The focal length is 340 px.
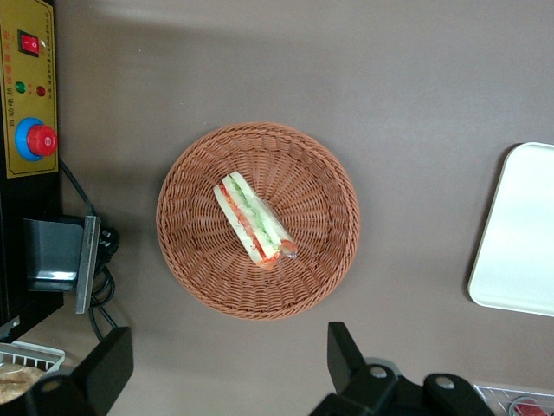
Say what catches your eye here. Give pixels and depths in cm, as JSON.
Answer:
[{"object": "sandwich", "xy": [254, 218], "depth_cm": 43.6}, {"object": "tray", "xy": [518, 235], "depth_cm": 52.3}, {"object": "basket", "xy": [198, 278], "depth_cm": 51.9}]

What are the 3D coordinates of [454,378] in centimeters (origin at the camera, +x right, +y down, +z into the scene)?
(5.3, 5.0, 10.1)

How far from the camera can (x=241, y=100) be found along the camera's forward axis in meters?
0.50

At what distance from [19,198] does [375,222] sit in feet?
1.67

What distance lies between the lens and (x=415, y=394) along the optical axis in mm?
103

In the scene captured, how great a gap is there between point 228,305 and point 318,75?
369mm

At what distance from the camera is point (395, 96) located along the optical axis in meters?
0.49

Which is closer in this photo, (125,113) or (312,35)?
(312,35)

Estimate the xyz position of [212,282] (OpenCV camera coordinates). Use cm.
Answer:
(-10.6, 11.1, 53.0)

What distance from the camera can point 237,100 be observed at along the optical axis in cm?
49.9

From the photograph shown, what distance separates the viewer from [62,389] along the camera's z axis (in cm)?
9.4

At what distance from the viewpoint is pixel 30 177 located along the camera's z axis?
1.515 feet

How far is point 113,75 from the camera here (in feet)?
1.64

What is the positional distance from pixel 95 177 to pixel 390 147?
1.520 feet

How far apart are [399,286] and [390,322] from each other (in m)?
0.07

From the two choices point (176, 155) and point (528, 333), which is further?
point (528, 333)

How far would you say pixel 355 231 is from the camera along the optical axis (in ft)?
1.57

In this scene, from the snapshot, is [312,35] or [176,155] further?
[176,155]
